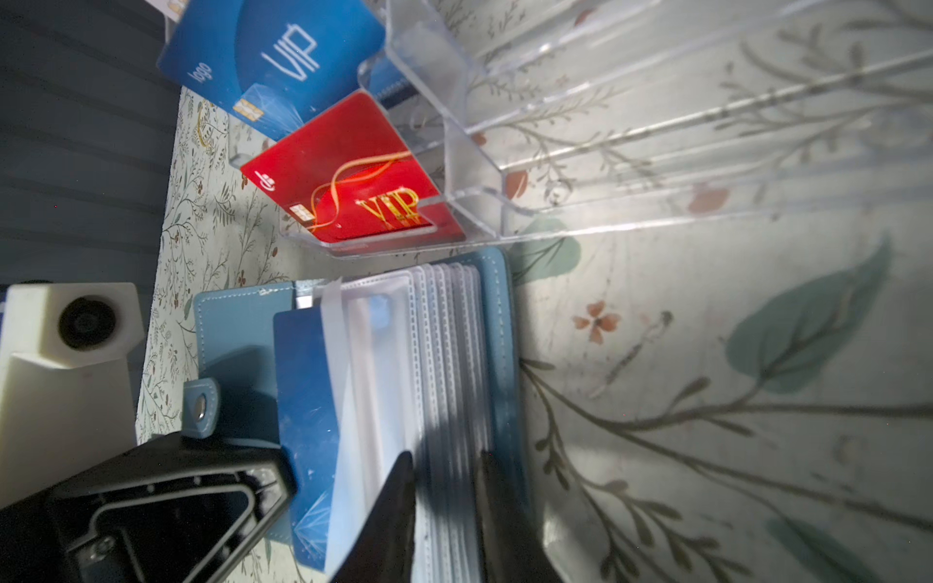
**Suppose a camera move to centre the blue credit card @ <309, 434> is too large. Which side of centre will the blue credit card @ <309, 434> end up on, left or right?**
right

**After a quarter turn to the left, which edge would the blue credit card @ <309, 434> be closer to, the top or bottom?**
bottom

